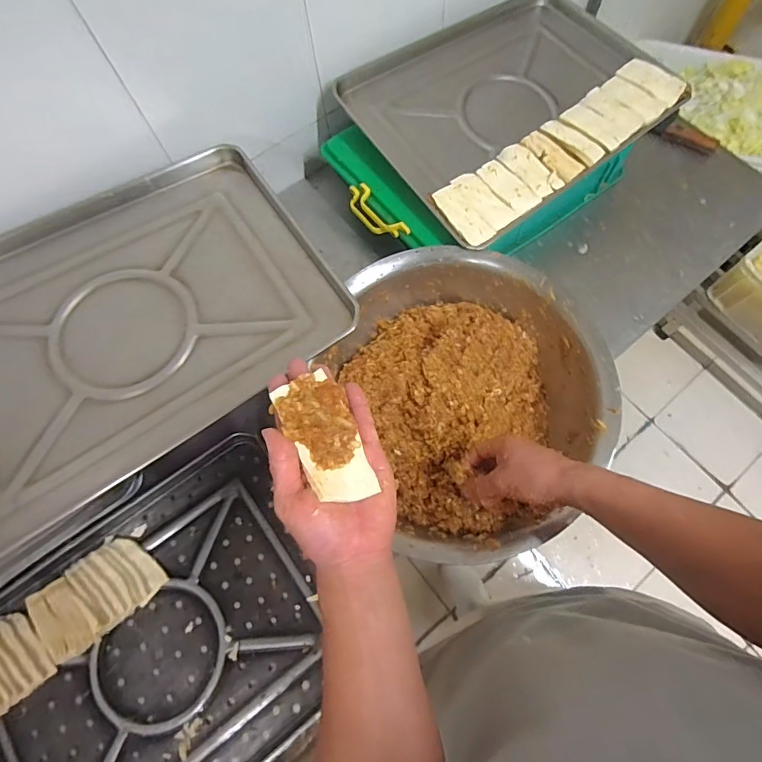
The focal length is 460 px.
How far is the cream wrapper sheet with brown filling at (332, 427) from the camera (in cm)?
41.7
